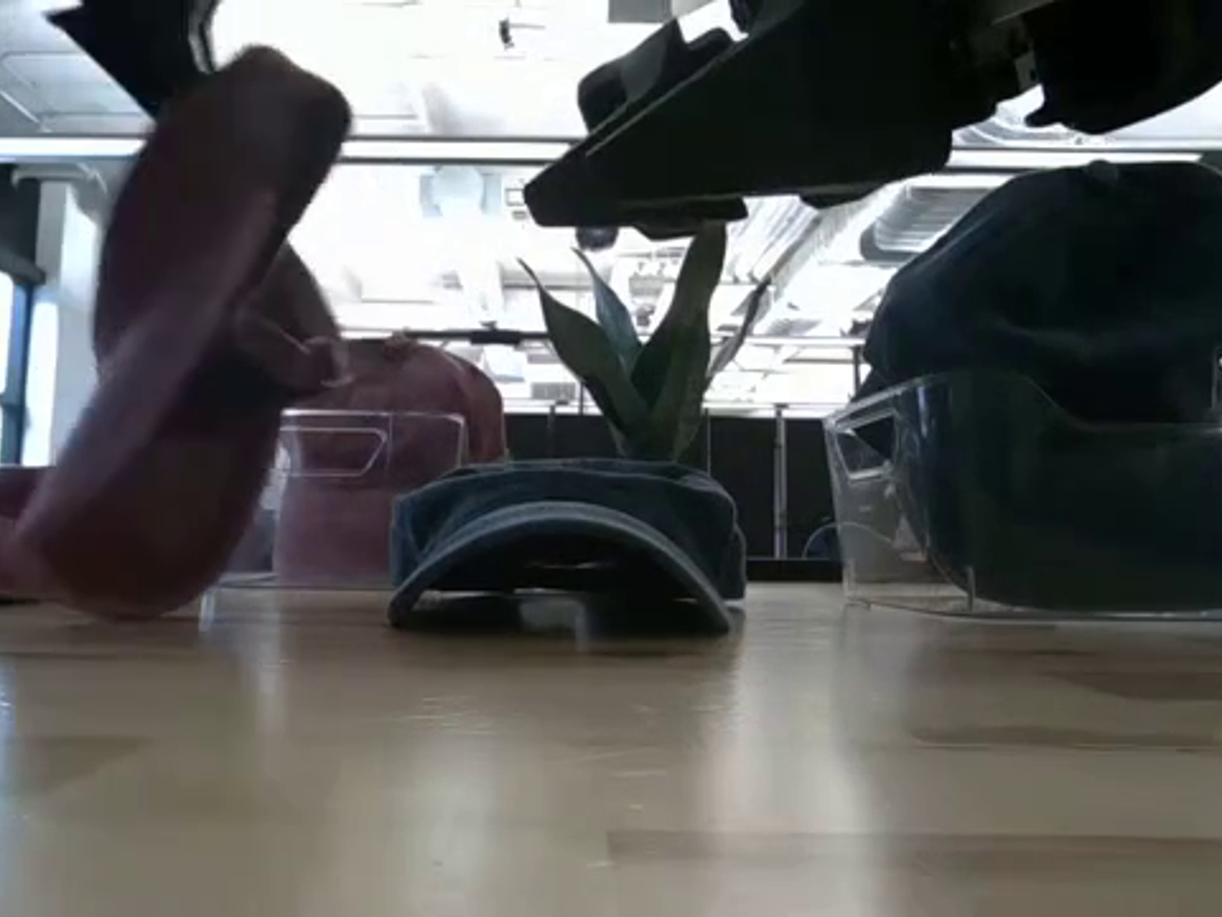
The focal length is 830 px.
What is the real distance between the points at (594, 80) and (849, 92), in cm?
11.2
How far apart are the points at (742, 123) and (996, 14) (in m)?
0.06
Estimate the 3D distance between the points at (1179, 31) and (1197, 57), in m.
0.006
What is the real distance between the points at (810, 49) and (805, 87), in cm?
0.8
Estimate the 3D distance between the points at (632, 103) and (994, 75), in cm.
9.0
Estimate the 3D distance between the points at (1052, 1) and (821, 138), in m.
0.05
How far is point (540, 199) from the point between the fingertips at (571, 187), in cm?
1.5
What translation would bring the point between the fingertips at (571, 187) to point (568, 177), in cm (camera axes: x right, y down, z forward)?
0.0, -0.8, 1.6
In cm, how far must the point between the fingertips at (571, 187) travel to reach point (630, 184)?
2.0
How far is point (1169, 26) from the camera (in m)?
0.15
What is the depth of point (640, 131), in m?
0.18
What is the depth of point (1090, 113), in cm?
16.5
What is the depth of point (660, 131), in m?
0.18
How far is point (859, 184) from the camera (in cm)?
20.5
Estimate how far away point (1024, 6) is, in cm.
17.6
